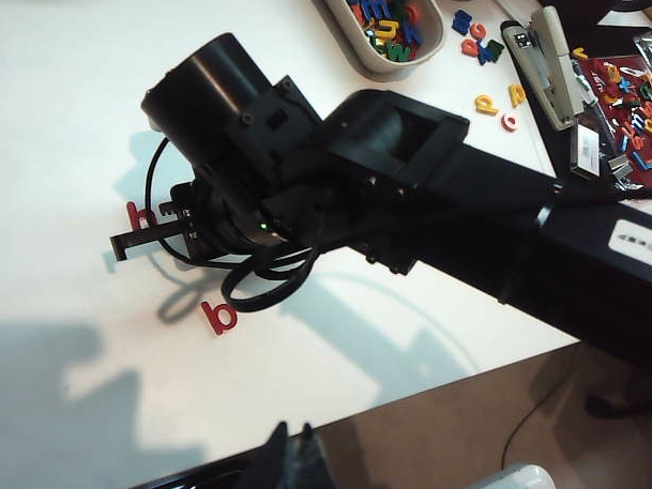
Operator: Does the spot at pixel [70, 139] lie farther from the camera than the tray at [367, 43]? Yes or no?
Robot: no
Operator: Tell me the distance from the camera to the spot at pixel [323, 153]. [centimetres]
Robot: 21.0 centimetres
Operator: Let me check the distance from the tray at [367, 43] to the spot at pixel [339, 25]. [centimetres]
Robot: 6.2 centimetres
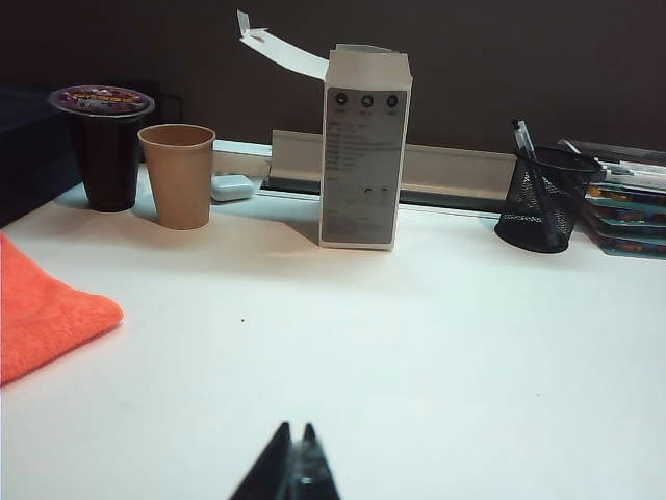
Operator: Does the orange cloth at [42, 311] lie farther from the camera than the paper cup at [179, 175]? Yes or no?
Robot: no
Operator: Tell me the distance from the camera to the spot at pixel [52, 379]. [centimetres]
Robot: 30.3 centimetres
Operator: Let me check the distance from the white carton at [361, 145] to the paper cup at [179, 175]. [centimetres]
Robot: 18.1 centimetres
